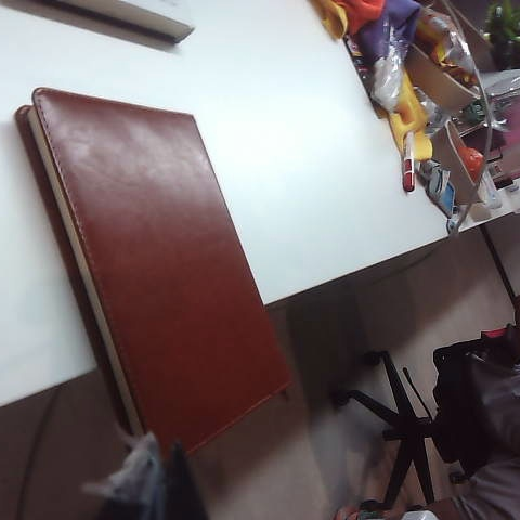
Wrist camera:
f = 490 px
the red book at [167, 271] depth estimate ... 30 cm
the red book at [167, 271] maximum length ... 21 cm
